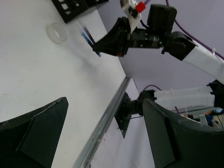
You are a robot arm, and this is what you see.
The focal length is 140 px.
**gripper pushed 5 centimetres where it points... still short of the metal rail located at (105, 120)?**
Yes.

